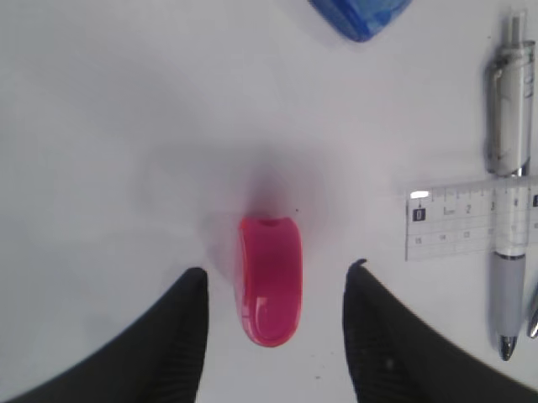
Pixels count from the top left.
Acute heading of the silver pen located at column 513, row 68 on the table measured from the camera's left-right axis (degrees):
83
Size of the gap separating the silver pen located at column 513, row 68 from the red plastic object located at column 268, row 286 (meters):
0.083
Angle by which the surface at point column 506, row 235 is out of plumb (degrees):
70
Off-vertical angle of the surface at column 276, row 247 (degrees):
35
